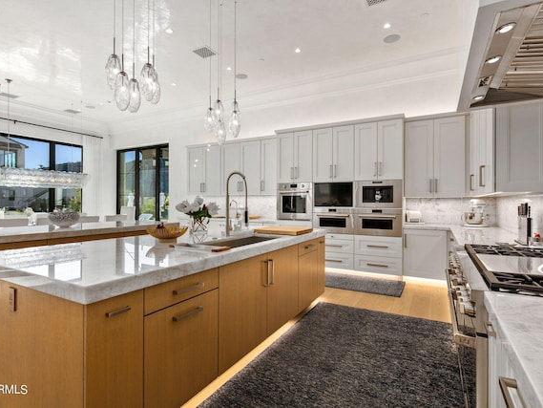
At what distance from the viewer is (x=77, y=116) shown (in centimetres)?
770

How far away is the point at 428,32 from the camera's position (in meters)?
3.97

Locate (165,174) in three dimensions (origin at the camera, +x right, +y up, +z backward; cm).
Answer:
(-278, 77, -790)

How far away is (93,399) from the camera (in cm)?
109

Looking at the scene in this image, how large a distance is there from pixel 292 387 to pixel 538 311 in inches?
59.8

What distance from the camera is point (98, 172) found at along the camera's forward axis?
27.4 ft

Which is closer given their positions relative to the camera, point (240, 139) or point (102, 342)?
point (102, 342)

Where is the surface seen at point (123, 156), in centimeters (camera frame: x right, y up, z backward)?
(-428, 138, -870)

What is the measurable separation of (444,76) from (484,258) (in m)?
4.03

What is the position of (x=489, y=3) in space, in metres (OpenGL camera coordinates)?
(0.67, 0.61, -0.95)

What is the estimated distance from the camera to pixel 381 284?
4.40 m

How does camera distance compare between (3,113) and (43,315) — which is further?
(3,113)

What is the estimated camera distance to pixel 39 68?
4959 mm

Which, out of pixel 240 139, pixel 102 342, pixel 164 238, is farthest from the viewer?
pixel 240 139

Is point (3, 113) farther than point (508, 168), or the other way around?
point (3, 113)

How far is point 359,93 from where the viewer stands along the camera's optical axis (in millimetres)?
5351

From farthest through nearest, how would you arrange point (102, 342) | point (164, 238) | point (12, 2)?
point (12, 2) > point (164, 238) > point (102, 342)

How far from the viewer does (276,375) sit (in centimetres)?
207

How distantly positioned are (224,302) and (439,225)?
367 centimetres

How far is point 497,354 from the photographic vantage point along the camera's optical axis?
0.85 meters

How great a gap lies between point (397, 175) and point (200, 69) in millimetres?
3580

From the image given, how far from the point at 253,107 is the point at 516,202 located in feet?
15.7

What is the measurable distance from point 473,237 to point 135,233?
383cm
